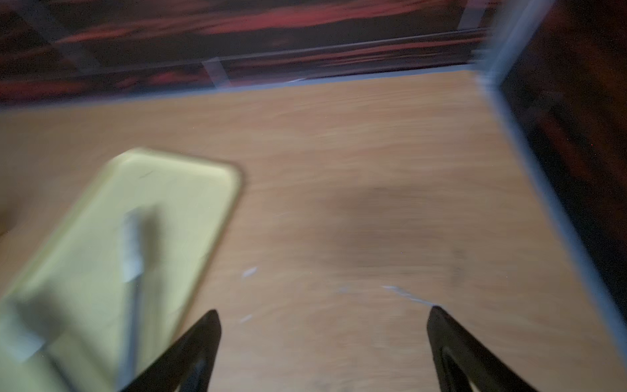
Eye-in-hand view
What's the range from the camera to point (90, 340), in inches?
10 in
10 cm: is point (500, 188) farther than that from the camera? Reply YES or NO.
YES
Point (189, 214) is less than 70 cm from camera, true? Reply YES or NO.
YES
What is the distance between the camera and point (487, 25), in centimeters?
35 cm
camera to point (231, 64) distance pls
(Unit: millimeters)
409 mm
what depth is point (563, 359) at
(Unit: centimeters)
20 cm
